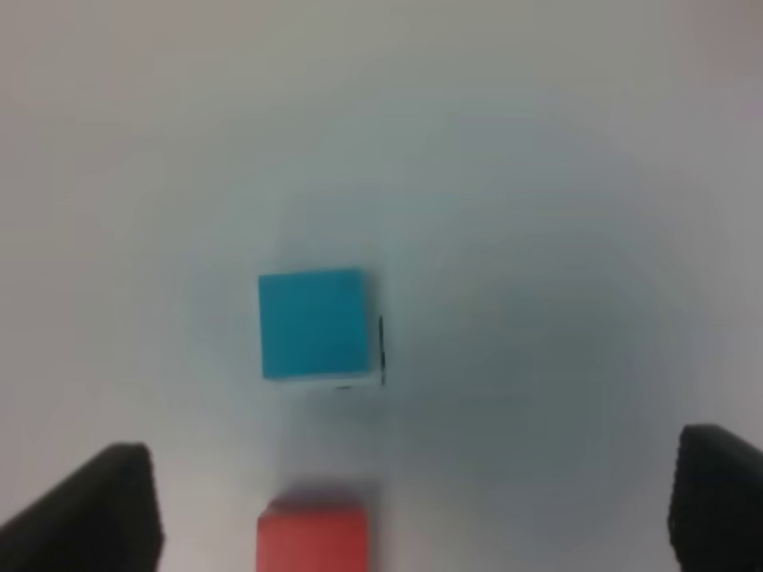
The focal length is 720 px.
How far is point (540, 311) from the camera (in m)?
0.32
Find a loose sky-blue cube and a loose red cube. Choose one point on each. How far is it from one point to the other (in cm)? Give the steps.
Loose sky-blue cube: pixel (312, 323), depth ≈ 27.1 cm
Loose red cube: pixel (312, 538), depth ≈ 25.7 cm
Difference across the image ≈ 7.5 cm
Depth difference = 27.1 - 25.7 = 1.4 cm
Straight-line distance = √(difference across the image² + depth difference²) = √(7.5² + 1.4²) = 7.6 cm
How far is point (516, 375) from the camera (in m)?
0.31
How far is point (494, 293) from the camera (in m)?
0.32
